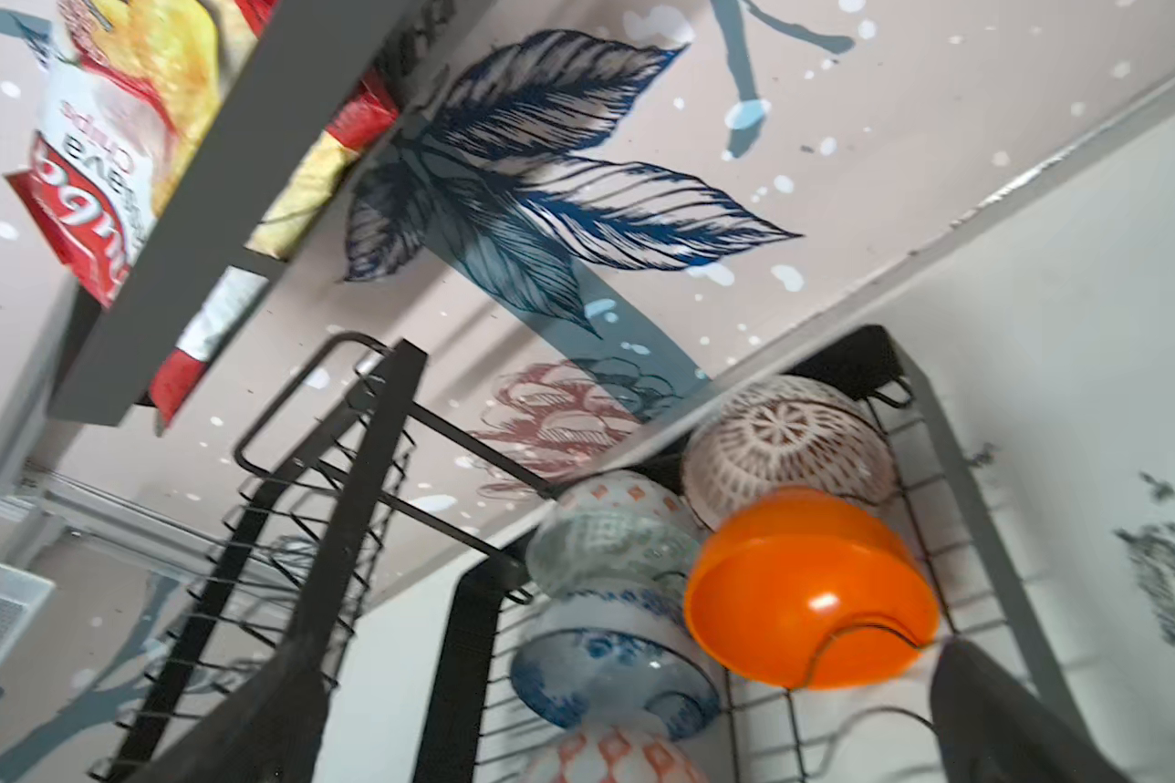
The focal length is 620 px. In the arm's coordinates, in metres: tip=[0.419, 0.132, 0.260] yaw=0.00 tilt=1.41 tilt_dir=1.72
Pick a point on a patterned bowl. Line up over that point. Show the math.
Patterned bowl: pixel (788, 436)
Going straight down, the gripper lands: below the picture
Error right in the picture ≈ -0.032 m
Error up in the picture ≈ 0.168 m
Picture right, in the arm's axes = (cos(yaw), sin(yaw)) = (cos(0.00), sin(0.00)) = (1.000, 0.000)
Picture up, in the arm's axes = (-sin(yaw), cos(yaw)) = (0.000, 1.000)
Move = error right × picture right + error up × picture up = -0.032 × (1.000, 0.000) + 0.168 × (0.000, 1.000) = (-0.032, 0.168) m
Goal = tip + move = (0.419, 0.132) + (-0.032, 0.168) = (0.387, 0.300) m
Length of the move = √((-0.032)² + 0.168²) = 0.171 m
Already lined up (within 0.02 m)? 0.171 ≥ 0.02, so no
